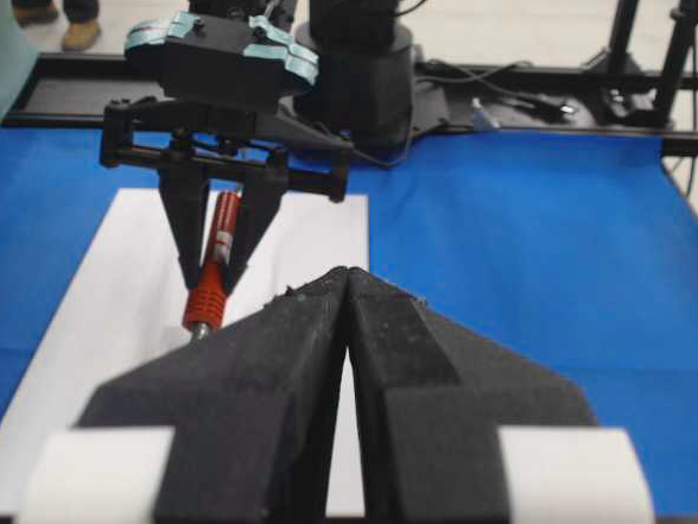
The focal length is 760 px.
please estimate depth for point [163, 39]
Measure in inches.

14.7

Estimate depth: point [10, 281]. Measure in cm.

54.8

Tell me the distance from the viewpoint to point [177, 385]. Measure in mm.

61

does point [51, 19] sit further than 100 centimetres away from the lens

yes

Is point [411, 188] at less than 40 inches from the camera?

yes

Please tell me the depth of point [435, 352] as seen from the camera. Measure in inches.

2.9

